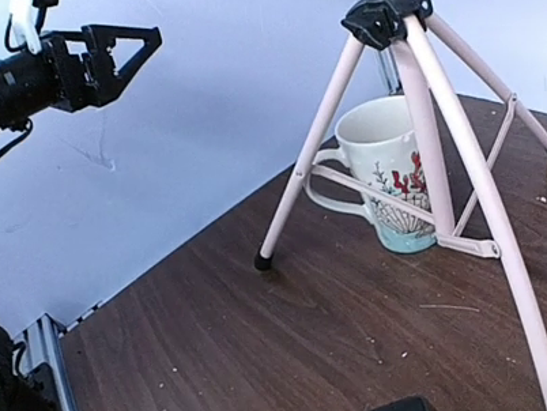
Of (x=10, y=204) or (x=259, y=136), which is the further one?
(x=259, y=136)

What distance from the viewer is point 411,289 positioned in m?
0.422

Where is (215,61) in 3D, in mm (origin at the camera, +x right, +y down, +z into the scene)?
(-86, -214, 665)

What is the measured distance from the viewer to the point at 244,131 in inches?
28.53

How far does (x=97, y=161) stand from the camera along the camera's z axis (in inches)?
24.33

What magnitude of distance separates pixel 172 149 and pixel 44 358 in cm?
35.0

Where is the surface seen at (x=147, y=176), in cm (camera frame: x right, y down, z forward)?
(-18.5, -4.4, 66.5)

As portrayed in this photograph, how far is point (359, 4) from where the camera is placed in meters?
0.287

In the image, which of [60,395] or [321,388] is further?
[60,395]

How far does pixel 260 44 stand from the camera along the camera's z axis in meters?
0.693

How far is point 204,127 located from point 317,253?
0.288m

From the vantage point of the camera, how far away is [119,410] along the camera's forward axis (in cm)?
43.4

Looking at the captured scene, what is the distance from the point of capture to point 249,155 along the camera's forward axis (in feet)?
2.437

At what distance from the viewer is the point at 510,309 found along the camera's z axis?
357 millimetres

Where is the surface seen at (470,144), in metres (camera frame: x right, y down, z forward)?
(0.118, -0.038, 0.260)

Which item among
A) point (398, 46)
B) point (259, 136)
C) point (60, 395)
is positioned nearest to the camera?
point (398, 46)

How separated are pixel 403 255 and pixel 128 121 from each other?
41.1 centimetres

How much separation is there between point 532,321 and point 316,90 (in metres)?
0.594

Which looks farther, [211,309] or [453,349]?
[211,309]

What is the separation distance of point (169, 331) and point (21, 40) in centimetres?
34.5

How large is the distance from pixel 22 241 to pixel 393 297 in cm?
50.1

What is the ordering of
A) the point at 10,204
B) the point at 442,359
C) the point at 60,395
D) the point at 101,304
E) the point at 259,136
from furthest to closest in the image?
the point at 259,136, the point at 101,304, the point at 10,204, the point at 60,395, the point at 442,359

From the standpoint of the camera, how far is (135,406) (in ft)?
1.414
